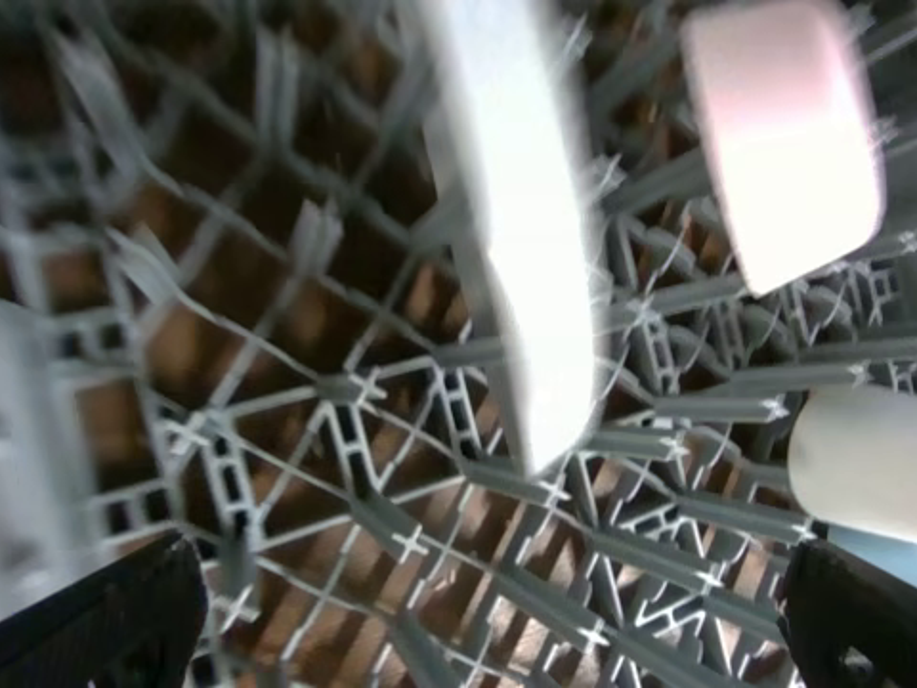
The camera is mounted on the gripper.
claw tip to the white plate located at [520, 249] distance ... 7.0 centimetres
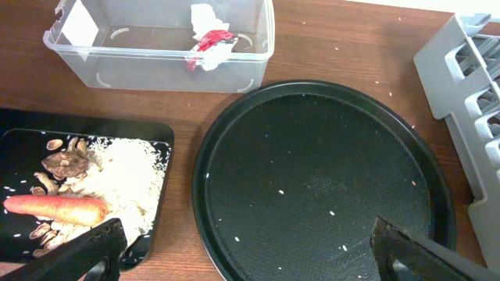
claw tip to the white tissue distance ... 44.2 centimetres
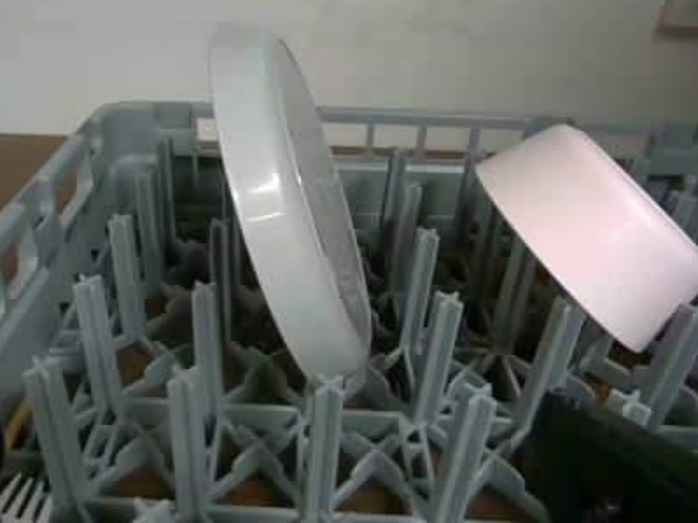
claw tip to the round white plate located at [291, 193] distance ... 11.9 centimetres
